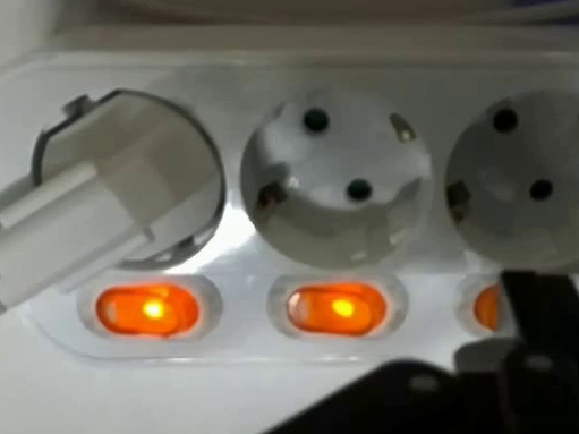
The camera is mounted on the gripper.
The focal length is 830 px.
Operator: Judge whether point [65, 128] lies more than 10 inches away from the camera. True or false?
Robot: false
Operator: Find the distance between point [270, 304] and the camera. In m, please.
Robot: Around 0.187 metres.
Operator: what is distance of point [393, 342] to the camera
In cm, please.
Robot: Maybe 19.0 centimetres.
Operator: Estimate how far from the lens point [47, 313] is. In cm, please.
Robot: 19.3 centimetres.
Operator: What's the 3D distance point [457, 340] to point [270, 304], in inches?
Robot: The distance is about 1.7 inches.
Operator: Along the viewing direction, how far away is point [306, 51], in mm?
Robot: The depth is 163 millimetres.
